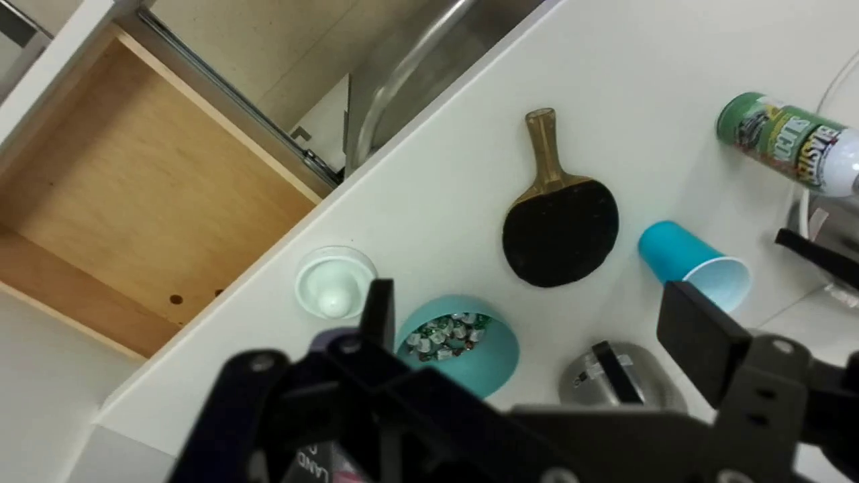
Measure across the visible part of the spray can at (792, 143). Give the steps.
Physical size ≈ 6.6 cm
Edge pixels: (781, 173), (805, 111)
Size in pixels = sqrt((805 - 781)^2 + (173 - 111)^2) = 66 px
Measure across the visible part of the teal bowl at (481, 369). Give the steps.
Physical size ≈ 16.7 cm
Edge pixels: (409, 317), (516, 365)
Size in pixels = sqrt((516 - 409)^2 + (365 - 317)^2) = 117 px
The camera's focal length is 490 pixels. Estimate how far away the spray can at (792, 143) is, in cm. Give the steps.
Distance = focal length * physical size / size in pixels = 490 * 6.6 / 66 = 49.0 cm
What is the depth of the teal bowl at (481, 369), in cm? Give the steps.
Distance = focal length * physical size / size in pixels = 490 * 16.7 / 117 = 69.9 cm
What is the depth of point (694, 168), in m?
0.632
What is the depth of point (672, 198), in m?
0.653
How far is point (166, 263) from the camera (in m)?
0.797
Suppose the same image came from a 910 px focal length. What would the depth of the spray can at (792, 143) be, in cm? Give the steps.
Distance = focal length * physical size / size in pixels = 910 * 6.6 / 66 = 91.0 cm
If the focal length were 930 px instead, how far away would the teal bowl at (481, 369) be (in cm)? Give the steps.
Distance = focal length * physical size / size in pixels = 930 * 16.7 / 117 = 132.7 cm
